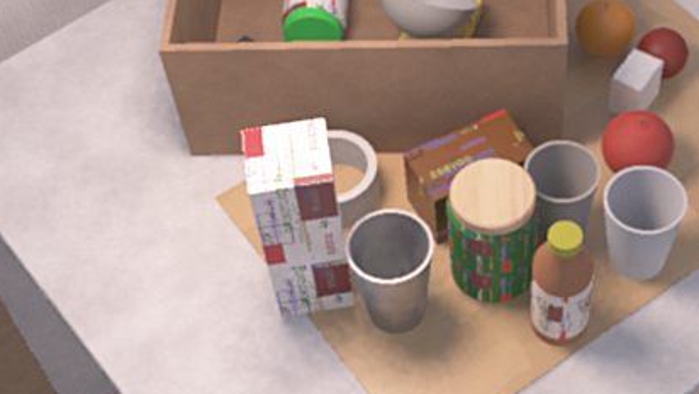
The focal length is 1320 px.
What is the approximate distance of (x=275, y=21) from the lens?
1550 mm

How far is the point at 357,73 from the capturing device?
132.1cm

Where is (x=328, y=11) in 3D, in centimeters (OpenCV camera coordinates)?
(-2.3, -20.5, 146.5)

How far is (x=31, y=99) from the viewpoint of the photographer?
152.1cm

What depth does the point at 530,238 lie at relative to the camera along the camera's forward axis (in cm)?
123.3

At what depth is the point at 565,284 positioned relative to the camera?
3.874 feet

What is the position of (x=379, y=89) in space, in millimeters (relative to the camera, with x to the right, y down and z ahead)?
(30, -109, 1338)

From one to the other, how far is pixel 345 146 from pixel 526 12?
11.55 inches

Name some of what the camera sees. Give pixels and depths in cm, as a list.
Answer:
- block (635, 84): 138.0 cm
- ball (665, 50): 140.6 cm
- cup (642, 211): 130.3 cm

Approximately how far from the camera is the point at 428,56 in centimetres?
129.4

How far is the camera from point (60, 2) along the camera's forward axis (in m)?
1.636

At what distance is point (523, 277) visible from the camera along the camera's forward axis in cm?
127.7
